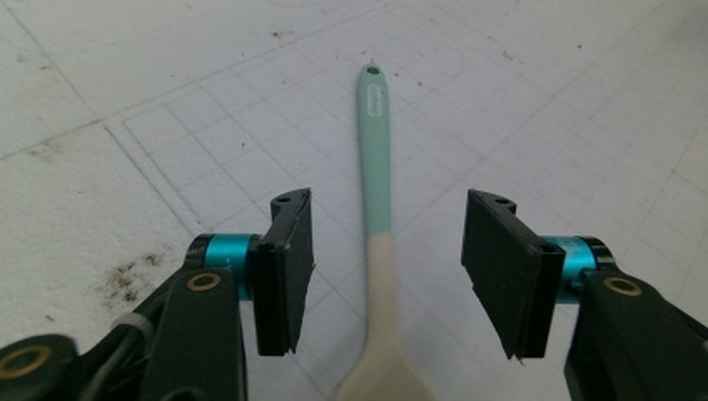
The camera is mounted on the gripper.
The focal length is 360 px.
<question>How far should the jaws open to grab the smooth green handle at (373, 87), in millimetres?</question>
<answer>about 14 millimetres</answer>
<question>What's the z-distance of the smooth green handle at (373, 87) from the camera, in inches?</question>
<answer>about 8 inches</answer>
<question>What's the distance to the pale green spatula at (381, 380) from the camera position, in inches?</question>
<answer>about 5 inches</answer>
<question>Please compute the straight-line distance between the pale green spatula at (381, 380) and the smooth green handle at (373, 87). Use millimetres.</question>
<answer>about 139 millimetres</answer>
